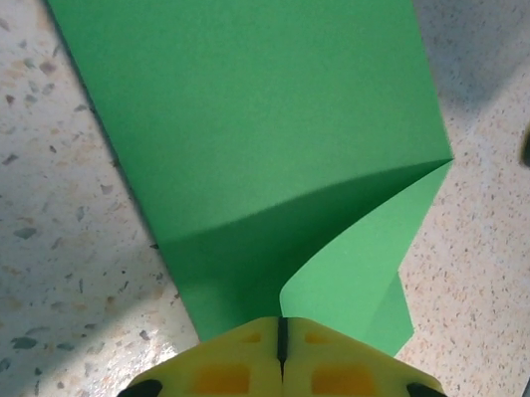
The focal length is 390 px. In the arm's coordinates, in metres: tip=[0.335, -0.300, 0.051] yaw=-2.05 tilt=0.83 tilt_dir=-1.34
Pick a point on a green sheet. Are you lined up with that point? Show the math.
Green sheet: pixel (261, 93)
Going straight down, the gripper lands at: (212, 310)
Error right in the image ≈ 0.007 m
Error up in the image ≈ 0.066 m
Image right, in the arm's axes = (cos(yaw), sin(yaw)) = (cos(-2.05), sin(-2.05)) = (-0.461, -0.887)
Image up, in the arm's axes = (-sin(yaw), cos(yaw)) = (0.887, -0.461)
Move = error right × image right + error up × image up = 0.007 × (-0.461, -0.887) + 0.066 × (0.887, -0.461) = (0.055, -0.037) m
Goal = tip + move = (0.335, -0.300) + (0.055, -0.037) = (0.390, -0.337) m
Length of the move = √(0.055² + (-0.037)²) = 0.066 m
Lined up (within 0.02 m)? 0.066 ≥ 0.02, so no
